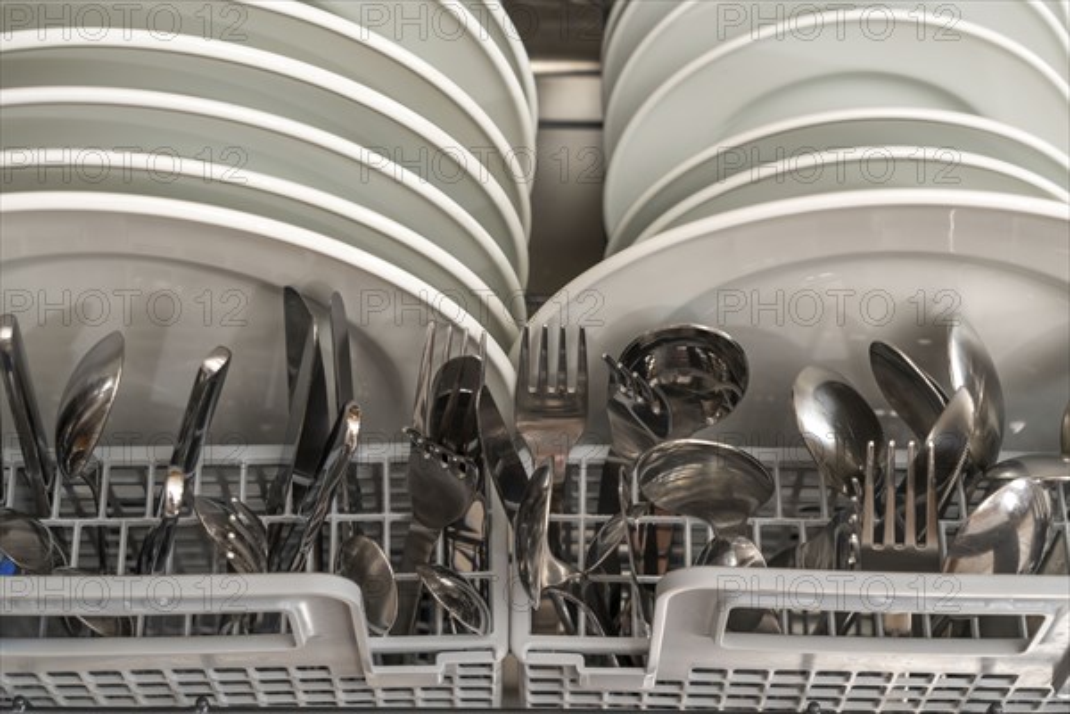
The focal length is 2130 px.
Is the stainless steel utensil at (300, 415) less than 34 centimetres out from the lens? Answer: no
